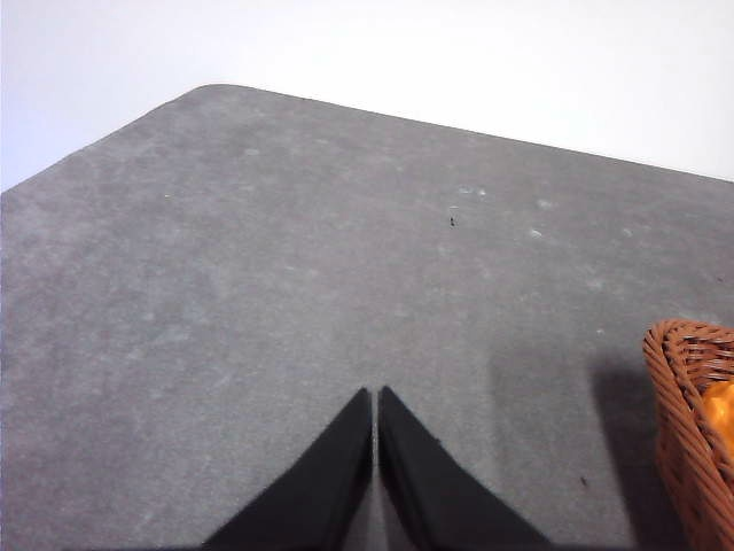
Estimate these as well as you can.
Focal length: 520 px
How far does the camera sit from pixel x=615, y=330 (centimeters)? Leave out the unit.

38.0

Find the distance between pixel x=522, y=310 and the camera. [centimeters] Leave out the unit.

38.2

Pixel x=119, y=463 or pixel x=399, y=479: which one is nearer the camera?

pixel x=399, y=479

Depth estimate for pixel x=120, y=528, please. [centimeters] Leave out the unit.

21.0

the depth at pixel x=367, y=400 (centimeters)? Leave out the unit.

11.9

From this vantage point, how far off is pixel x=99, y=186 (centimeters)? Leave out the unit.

43.6

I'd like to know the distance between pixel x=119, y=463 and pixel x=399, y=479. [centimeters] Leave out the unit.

19.6

